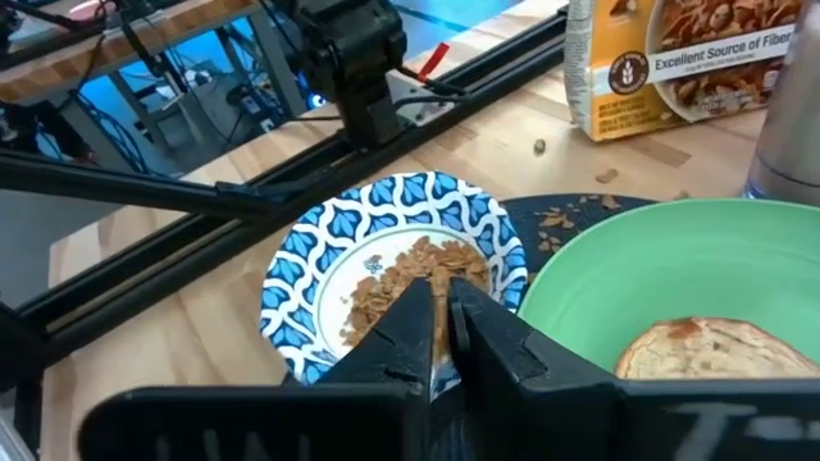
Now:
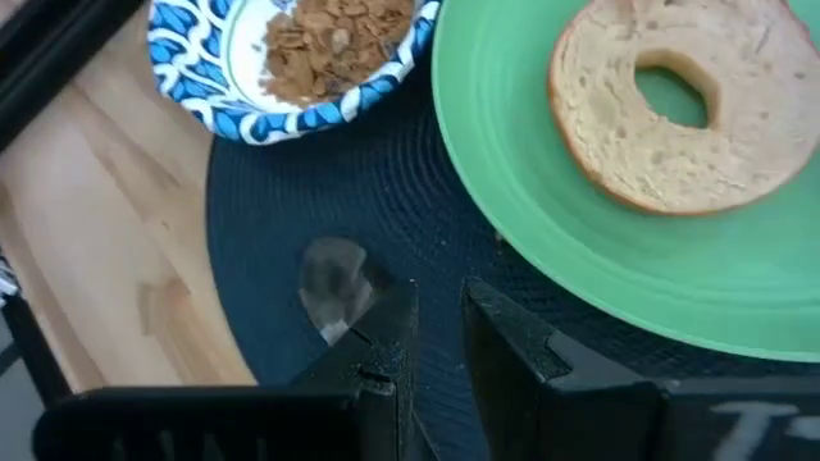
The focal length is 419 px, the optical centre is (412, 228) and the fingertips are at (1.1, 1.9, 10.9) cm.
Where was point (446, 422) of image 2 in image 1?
out of view
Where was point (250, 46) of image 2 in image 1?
[339, 298]
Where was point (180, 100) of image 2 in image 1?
[278, 346]
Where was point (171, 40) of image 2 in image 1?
[281, 289]
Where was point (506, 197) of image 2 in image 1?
out of view
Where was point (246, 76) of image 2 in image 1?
[331, 325]
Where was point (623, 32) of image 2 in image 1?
[679, 365]
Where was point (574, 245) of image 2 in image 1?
out of view
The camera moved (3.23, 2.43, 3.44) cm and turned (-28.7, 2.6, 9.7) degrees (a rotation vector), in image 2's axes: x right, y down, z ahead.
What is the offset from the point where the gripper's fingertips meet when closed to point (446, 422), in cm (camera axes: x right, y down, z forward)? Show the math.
Same point in image 1: out of view, so can't triangulate
Estimated depth ≈ 19.3 cm
Right of the camera = (x − centre x) × depth ÷ focal length = (446 − 412) × 19.3 ÷ 419 = 1.6 cm
Down from the camera = (y − centre y) × depth ÷ focal length = (422 − 228) × 19.3 ÷ 419 = 8.9 cm
Offset = (right, down, depth) − fingertips = (1.6, 8.9, 19.3) − (1.1, 1.9, 10.9) = (0.5, 7.0, 8.4) cm
Between the fingers? no
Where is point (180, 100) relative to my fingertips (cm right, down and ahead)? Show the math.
Same point in image 1: (278, 346)
Lens distortion: small
Without the rotation = (278, 346) rotated by (28.7, -2.6, -9.7) degrees = (264, 155)
Parallax in x = 264 − 180 = 84 px
Pixels from centre = 264 − 412 = -148 px
Depth = (focal length × move right − pixels from centre × move ahead) ÷ parallax = (419 × 3.23 − (-148) × 3.44) ÷ 84 = (1353.37 − (-509.12)) ÷ 84 = 1862.49 ÷ 84 = 22.2 cm
Right of the camera ≈ -12.5 cm
Down from the camera ≈ -6.9 cm
Offset = (right, down, depth) − fingertips = (-12.5, -6.9, 22.2) − (1.1, 1.9, 10.9) = (-13.6, -8.8, 11.3) cm
Between the fingers? no
